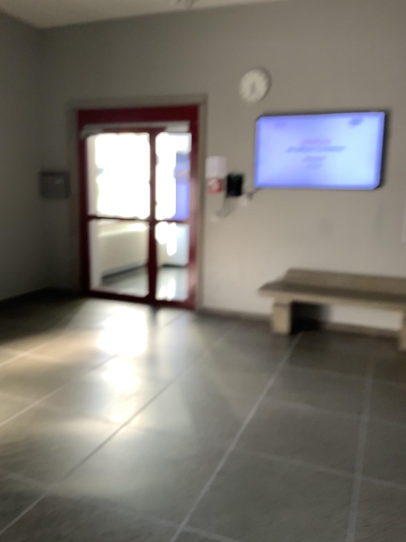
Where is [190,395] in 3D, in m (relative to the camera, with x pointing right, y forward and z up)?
(-0.09, 3.22, -0.88)

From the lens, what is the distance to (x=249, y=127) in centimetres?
500

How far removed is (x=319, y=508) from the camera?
210cm

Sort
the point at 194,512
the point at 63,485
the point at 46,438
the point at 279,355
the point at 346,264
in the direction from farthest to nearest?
1. the point at 346,264
2. the point at 279,355
3. the point at 46,438
4. the point at 63,485
5. the point at 194,512

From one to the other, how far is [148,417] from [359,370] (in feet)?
5.94

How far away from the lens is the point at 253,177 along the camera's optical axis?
16.3ft

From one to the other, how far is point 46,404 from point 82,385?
0.34 meters

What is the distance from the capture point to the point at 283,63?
476 cm

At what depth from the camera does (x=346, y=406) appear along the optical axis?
3.08m

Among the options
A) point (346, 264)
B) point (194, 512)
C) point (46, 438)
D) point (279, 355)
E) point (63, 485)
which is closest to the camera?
point (194, 512)

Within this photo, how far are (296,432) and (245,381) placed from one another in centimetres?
80

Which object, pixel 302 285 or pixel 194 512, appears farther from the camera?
pixel 302 285

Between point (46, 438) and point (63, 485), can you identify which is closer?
point (63, 485)

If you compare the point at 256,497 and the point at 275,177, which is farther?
the point at 275,177

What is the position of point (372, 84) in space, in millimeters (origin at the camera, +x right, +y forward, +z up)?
(1628, 4449, 1785)

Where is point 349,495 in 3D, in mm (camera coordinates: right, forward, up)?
(689, 2184, -1072)

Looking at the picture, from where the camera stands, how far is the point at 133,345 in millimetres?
4242

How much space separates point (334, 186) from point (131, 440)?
3236mm

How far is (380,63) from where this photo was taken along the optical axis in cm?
439

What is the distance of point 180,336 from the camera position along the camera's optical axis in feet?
14.9

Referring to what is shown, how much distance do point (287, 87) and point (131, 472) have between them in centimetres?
398

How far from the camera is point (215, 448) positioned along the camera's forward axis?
2.55 meters

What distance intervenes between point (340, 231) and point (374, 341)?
3.83 ft
